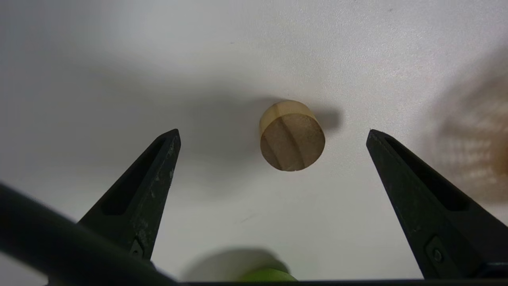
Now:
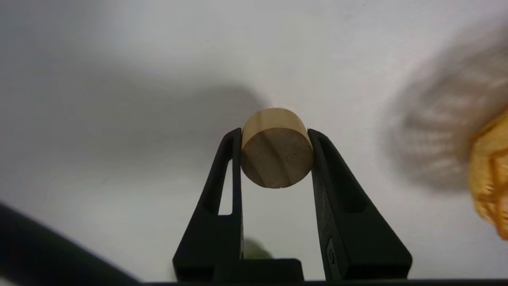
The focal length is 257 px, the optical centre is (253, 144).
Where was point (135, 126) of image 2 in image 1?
[148, 126]
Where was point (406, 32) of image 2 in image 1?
[452, 30]
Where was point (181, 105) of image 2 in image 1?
[200, 103]
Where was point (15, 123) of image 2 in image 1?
[14, 119]
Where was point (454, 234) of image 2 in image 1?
hidden
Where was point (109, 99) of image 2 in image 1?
[121, 95]
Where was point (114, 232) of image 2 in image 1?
hidden
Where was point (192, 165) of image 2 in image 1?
[208, 169]
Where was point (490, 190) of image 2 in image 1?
out of view
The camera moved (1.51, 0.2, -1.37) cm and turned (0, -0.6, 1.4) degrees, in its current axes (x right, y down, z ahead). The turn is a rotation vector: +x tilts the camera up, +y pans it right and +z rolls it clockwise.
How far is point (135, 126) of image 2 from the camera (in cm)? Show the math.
Same point in image 1: (148, 126)
Lens distortion: small
Corrected for the turn = (148, 126) rotated by (0, 0.6, -1.4) degrees = (151, 129)
Disparity in x = 151 - 135 = 16 px
Pixels from centre = 151 - 253 = -102 px
Depth = (focal length · move right - pixels from centre · move ahead) / disparity = (257 · 1.51 - (-102) · (-1.37)) / 16 = (388.07 - 139.74) / 16 = 248.33 / 16 = 15.5 cm
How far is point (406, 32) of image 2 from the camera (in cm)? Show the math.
Same point in image 1: (452, 30)
Lens distortion: small
Corrected for the turn = (452, 30) rotated by (0, 0.6, -1.4) degrees = (453, 24)
Disparity in x = 453 - 406 = 47 px
Pixels from centre = 453 - 253 = 200 px
Depth = (focal length · move right - pixels from centre · move ahead) / disparity = (257 · 1.51 - 200 · (-1.37)) / 47 = (388.07 - (-274)) / 47 = 662.07 / 47 = 14.1 cm
